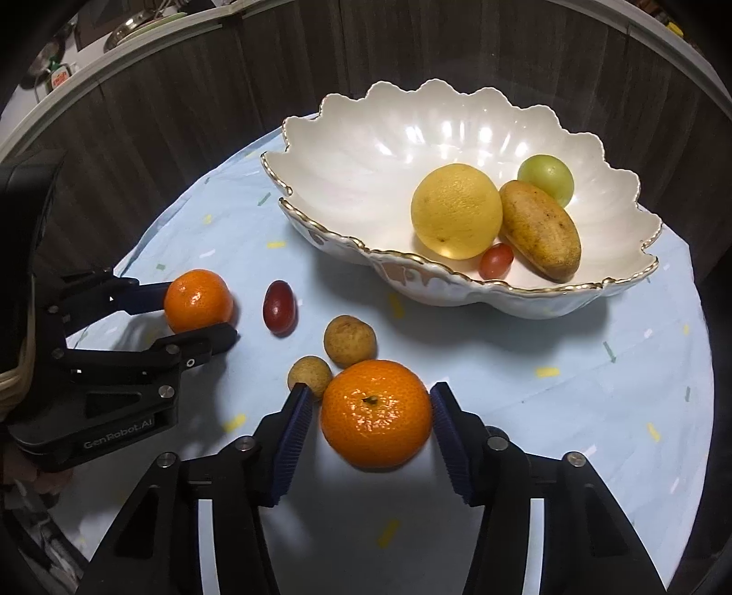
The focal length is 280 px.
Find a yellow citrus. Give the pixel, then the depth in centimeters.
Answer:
(456, 212), 13.2 centimeters

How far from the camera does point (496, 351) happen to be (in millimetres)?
141

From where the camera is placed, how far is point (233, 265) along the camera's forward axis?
18.6 centimetres

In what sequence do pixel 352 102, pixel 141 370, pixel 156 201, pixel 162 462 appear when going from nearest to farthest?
pixel 162 462
pixel 141 370
pixel 352 102
pixel 156 201

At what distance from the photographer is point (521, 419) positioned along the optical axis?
0.12 m

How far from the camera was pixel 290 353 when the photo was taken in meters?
0.15

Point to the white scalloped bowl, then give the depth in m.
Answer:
(348, 151), 0.217 m

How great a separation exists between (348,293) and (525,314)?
0.326ft

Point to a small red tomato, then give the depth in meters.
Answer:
(497, 260), 0.150 meters

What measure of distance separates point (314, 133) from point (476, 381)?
215 millimetres

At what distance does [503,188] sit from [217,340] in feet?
0.66

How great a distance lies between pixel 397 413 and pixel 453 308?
8.0cm

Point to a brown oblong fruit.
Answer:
(540, 229)

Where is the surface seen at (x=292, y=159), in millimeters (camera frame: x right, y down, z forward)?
(-53, -107, 167)

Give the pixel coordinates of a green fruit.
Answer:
[546, 179]

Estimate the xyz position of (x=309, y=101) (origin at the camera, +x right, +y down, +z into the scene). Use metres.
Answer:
(-0.167, -0.597, 0.607)

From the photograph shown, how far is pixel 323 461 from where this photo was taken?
120 mm

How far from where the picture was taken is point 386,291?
166 millimetres

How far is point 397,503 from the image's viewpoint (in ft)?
0.35

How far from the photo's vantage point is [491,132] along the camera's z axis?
0.23 meters

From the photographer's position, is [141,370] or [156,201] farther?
[156,201]

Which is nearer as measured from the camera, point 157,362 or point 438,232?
point 157,362

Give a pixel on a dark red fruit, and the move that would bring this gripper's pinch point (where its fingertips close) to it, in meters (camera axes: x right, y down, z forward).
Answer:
[279, 308], offset (-0.051, -0.041, 0.022)
